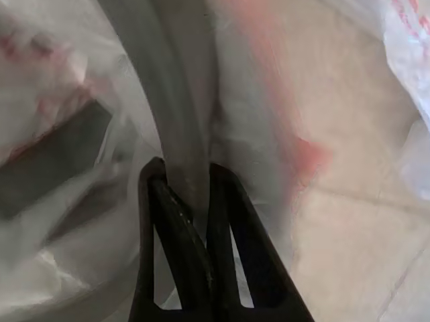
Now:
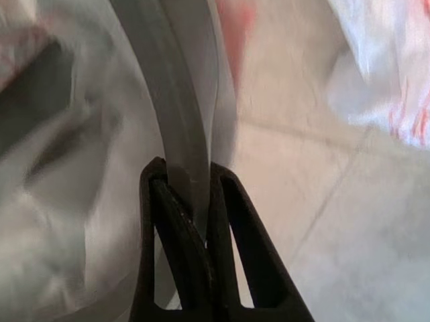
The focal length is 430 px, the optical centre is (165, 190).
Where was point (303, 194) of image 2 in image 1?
[380, 262]
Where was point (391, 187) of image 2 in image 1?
out of view
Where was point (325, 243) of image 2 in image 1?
[408, 314]
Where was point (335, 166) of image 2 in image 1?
[415, 233]
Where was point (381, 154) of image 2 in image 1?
out of view
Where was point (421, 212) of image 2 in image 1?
out of view
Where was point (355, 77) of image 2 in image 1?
out of view
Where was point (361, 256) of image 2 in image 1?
out of view
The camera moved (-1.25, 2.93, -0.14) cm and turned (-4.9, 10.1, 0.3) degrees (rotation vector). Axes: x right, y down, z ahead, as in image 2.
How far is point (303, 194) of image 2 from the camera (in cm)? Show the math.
In image 1: (380, 262)
Lens distortion: small
Without the rotation = (380, 262) rotated by (4.9, -10.1, -0.3) degrees = (291, 220)
Parallax in y = 220 − 194 = 26 px
Pixels from centre = 220 − 190 = 30 px
Depth = (focal length × move down − pixels from centre × move ahead) ÷ parallax = (430 × 2.93 − 30 × (-0.14)) ÷ 26 = (1259.9 − (-4.2)) ÷ 26 = 1264.1 ÷ 26 = 48.6 cm
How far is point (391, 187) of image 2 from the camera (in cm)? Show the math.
In image 1: out of view, so can't triangulate
Estimated depth ≈ 46.8 cm
